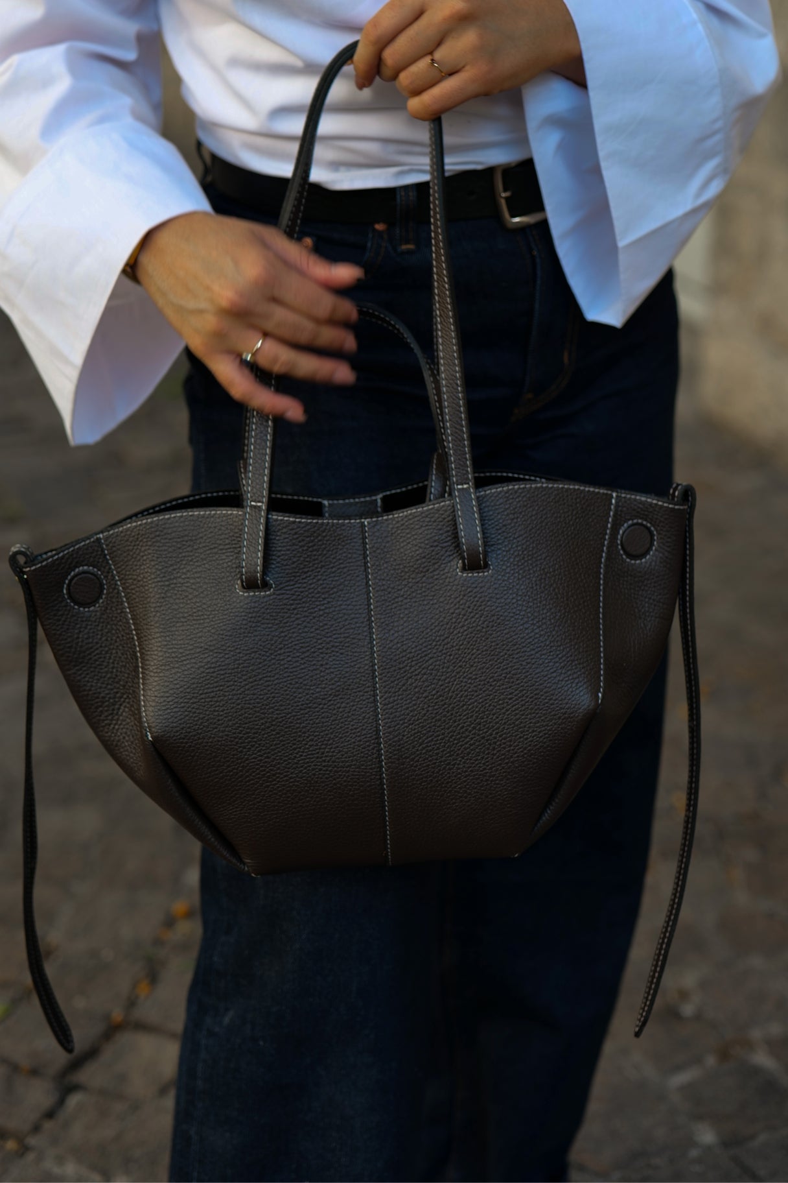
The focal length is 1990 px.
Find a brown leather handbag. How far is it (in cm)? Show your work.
Position in the image: (365, 648)
Edges: (32, 712), (691, 584)
Size in the image = sqrt((691 - 32)^2 + (712 - 584)^2) = 671 px
Physical size: about 41.0 cm
Distance from the camera = focal length * physical size / size in the image = 1990 * 41.0 / 671 = 121.6 cm
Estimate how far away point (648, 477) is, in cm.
146.9
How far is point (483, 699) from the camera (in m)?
1.22
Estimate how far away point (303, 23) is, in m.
1.25
